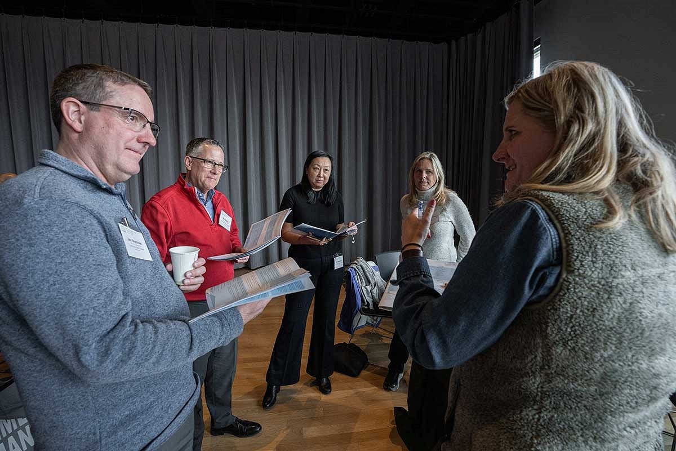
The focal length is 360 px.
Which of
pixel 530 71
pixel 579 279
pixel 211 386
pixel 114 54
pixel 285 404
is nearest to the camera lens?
pixel 579 279

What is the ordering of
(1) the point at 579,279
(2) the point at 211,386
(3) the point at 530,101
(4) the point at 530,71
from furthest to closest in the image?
(4) the point at 530,71
(2) the point at 211,386
(3) the point at 530,101
(1) the point at 579,279

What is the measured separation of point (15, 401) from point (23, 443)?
189mm

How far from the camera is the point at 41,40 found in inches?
180

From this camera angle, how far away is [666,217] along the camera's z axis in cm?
66

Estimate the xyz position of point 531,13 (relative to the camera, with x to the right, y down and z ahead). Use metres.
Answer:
(2.04, -2.24, 3.78)

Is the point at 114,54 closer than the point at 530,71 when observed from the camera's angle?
No

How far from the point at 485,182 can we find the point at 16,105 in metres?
6.06

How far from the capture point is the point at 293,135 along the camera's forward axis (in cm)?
530

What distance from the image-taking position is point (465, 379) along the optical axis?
32.9 inches

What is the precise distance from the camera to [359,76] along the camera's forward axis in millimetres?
5312

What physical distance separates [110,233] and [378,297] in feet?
7.28

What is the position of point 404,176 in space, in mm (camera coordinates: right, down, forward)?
(1036, -763, 5609)

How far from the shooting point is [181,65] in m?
4.87

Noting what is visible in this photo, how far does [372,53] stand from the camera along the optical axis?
5.32 m

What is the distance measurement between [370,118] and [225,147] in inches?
86.8

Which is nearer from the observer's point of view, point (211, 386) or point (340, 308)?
point (211, 386)

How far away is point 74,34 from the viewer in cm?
461

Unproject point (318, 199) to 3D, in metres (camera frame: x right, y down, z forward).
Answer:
(-0.14, -0.19, 2.53)

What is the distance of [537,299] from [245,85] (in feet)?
17.0

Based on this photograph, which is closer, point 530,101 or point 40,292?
point 40,292

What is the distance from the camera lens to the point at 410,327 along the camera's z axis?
79 cm

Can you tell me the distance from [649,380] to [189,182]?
1931mm
